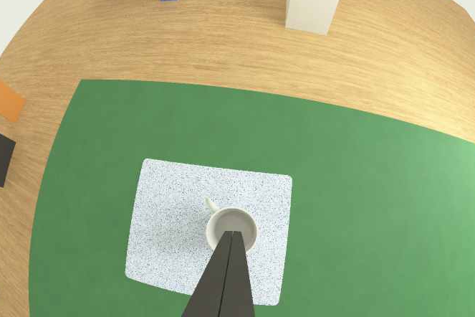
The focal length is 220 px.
the spot at pixel (180,224) approach depth from fingertips (centimeters): 25.7
nearest to gripper (the mug | the spot at pixel (187,273)): mug
L/R offset from the fingertips to the spot at pixel (351,299) (centimeters; use signs: + is right): 25.8
wrist-cam vertical offset from the tool axis to the spot at pixel (351,299) (centimeters; use signs: + is up): -30.0
the spot at pixel (180,224) left or right of hand: left
